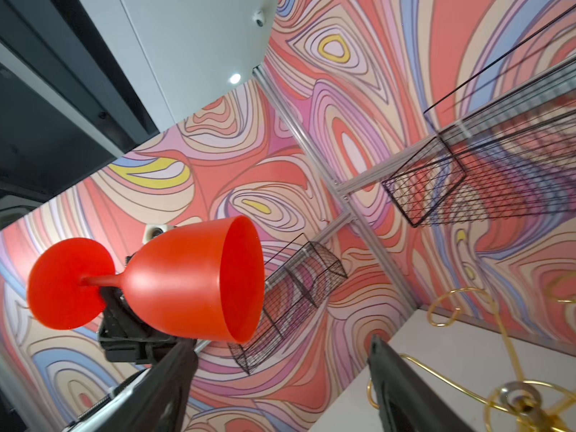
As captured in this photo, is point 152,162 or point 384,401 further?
point 152,162

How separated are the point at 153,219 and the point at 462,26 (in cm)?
81.0

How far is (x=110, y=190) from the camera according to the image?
70.6 centimetres

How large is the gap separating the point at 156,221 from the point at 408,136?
718mm

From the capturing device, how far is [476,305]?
0.658m

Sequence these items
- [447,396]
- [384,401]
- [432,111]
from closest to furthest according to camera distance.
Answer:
[384,401] < [432,111] < [447,396]

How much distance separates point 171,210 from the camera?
740 mm

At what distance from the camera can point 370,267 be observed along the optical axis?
875 millimetres

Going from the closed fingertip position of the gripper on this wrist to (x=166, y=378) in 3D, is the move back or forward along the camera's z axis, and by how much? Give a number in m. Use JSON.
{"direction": "back", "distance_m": 0.022}

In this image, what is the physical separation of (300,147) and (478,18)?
55.9cm

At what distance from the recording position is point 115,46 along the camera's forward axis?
1.689 m

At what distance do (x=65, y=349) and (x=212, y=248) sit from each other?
0.800 meters

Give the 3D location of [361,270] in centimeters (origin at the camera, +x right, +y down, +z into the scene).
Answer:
(25.8, 18.0, 86.4)

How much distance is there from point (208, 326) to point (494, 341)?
0.720 m

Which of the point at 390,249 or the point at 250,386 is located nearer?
the point at 250,386

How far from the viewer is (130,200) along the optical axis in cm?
71.6

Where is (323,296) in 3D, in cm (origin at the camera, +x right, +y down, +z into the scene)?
(11.5, 24.8, 80.4)

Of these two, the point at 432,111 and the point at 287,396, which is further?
the point at 287,396

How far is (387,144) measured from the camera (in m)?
0.613

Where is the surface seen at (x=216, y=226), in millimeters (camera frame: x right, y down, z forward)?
(-51, 7, 167)

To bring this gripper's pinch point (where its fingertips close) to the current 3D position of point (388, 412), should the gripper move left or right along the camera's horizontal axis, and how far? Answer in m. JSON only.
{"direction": "right", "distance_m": 0.037}

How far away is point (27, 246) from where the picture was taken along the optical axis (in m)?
0.639

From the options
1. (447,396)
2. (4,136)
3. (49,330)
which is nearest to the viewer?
(447,396)

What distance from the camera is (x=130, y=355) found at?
347mm

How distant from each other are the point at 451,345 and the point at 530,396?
0.570 metres

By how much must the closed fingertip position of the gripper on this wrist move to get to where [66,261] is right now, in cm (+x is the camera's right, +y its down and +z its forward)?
(-19.1, -1.3, 10.9)

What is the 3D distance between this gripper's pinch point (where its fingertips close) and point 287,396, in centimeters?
81.1
